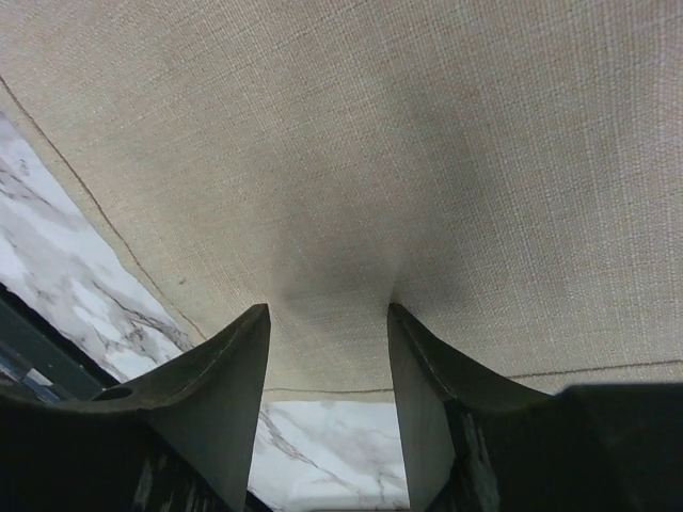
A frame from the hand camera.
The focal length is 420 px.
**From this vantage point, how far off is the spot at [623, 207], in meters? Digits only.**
0.107

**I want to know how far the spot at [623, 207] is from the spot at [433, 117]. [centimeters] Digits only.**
5.4

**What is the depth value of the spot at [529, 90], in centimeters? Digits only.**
9.6

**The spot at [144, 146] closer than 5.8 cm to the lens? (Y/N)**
N.

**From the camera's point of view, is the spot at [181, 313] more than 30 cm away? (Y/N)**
N.

